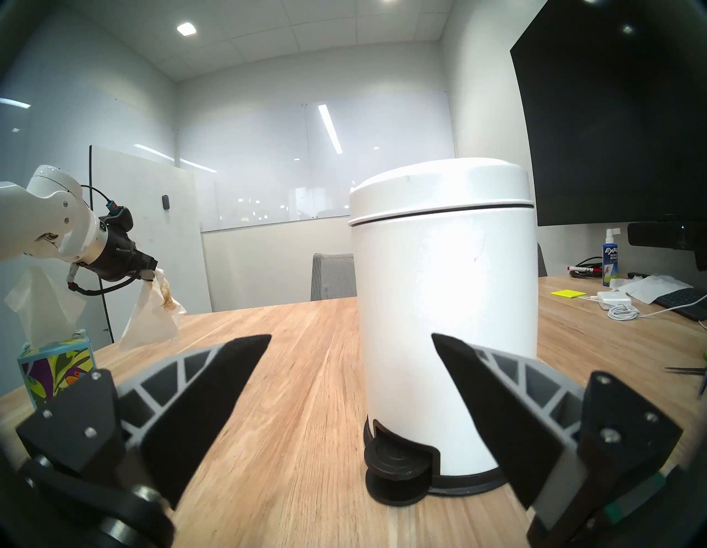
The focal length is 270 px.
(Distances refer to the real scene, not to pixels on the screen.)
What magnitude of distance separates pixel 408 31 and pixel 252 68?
1.716 meters

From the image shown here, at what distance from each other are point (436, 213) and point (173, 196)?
2771 millimetres

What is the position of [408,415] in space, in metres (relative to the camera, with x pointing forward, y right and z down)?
(0.207, 0.047, 0.120)

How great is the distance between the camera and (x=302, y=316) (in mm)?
829

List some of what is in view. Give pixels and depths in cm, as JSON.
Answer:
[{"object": "tissue", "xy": [153, 317], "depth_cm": 46.8}]

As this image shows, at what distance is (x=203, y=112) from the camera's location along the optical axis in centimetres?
277.1

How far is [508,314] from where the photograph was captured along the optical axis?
18.1 cm

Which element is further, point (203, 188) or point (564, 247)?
point (203, 188)

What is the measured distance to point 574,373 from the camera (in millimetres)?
334

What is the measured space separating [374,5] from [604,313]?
113.54 inches

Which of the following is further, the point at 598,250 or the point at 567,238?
the point at 567,238

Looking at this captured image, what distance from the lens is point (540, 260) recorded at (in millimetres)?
1117

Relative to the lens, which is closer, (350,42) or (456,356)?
(456,356)

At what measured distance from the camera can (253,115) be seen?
2.743 meters

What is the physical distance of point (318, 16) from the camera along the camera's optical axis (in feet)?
6.927

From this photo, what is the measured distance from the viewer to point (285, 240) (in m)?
2.833

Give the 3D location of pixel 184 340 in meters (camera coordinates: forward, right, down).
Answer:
(0.685, -0.448, 0.199)

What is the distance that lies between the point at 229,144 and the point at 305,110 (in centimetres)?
89.6
